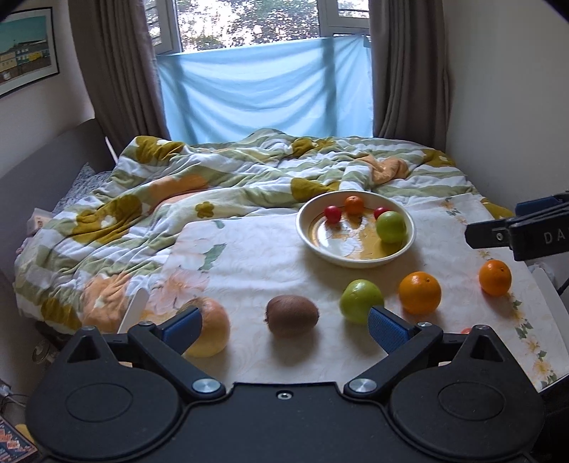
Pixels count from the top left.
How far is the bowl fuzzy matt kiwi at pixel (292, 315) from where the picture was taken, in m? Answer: 0.290
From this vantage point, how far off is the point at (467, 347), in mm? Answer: 71
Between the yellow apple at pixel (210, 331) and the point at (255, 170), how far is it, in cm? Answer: 83.5
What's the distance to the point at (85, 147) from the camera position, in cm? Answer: 111.8
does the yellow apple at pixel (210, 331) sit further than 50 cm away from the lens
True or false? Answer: false
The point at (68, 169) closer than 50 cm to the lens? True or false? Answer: false
